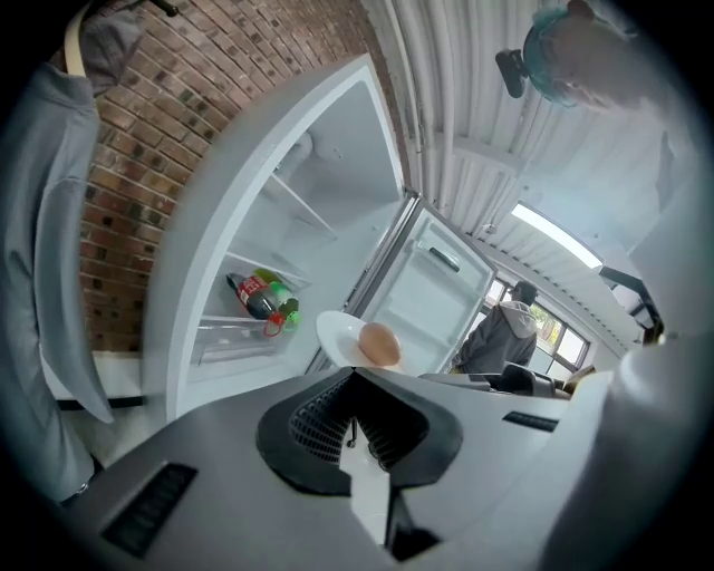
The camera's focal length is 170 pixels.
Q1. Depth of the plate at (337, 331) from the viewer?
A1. About 18.3 cm.

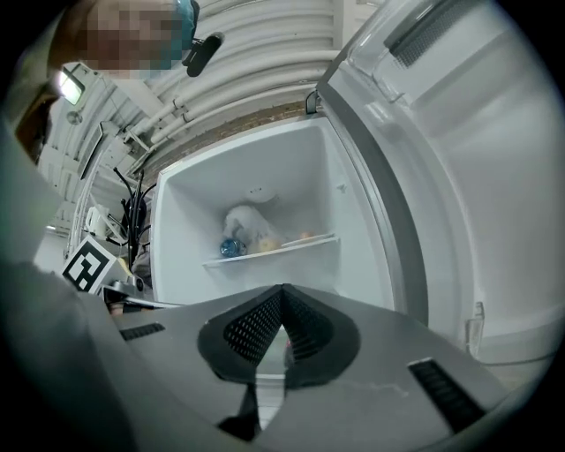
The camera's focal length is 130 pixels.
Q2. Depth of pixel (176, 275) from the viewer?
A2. About 26.1 cm.

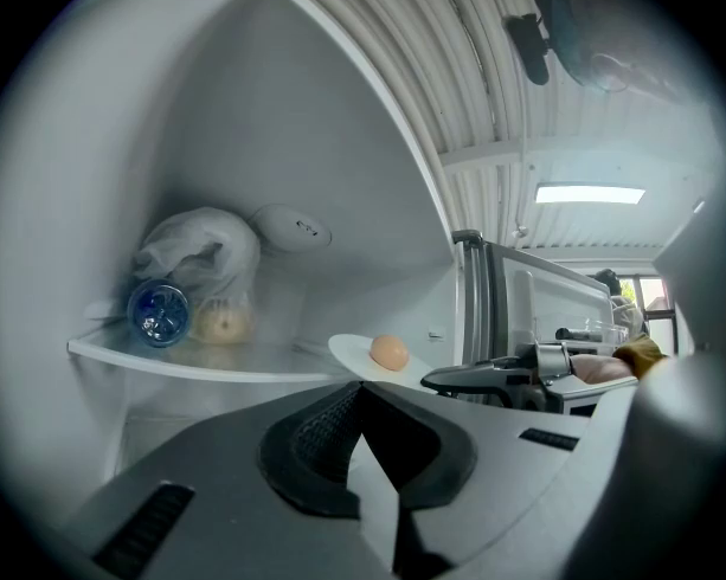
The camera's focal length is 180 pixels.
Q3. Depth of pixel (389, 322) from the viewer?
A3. About 35.3 cm.

